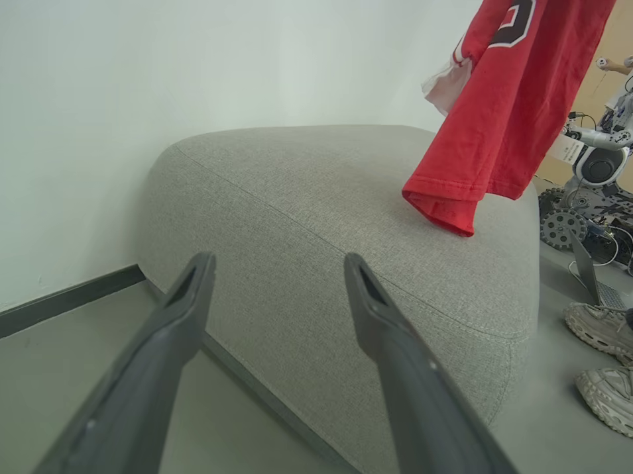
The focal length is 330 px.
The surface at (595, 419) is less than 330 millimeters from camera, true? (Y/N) N
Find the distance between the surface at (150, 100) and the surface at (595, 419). roughly 1060 millimeters
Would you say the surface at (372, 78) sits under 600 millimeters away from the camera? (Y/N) N
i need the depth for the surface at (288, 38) roughly 598 millimeters
